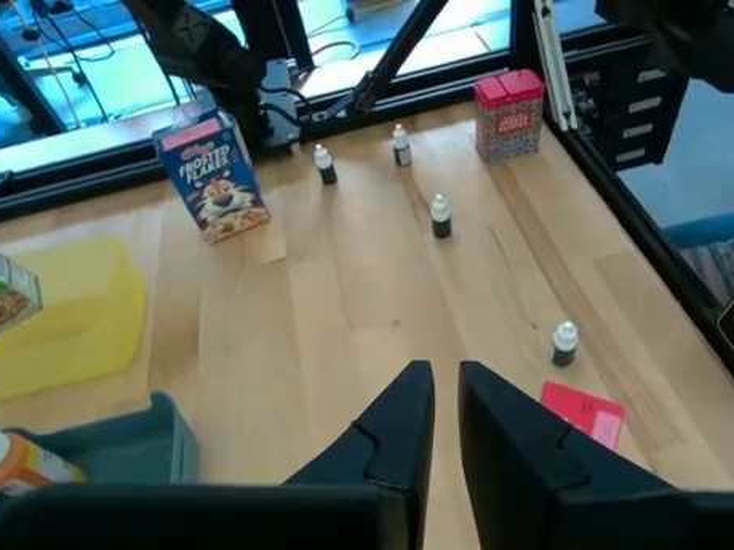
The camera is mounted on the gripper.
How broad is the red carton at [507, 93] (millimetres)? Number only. 71
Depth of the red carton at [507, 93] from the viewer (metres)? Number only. 0.533
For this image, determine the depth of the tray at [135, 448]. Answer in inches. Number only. 16.7
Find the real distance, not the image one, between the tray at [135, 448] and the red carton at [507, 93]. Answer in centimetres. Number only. 48.2
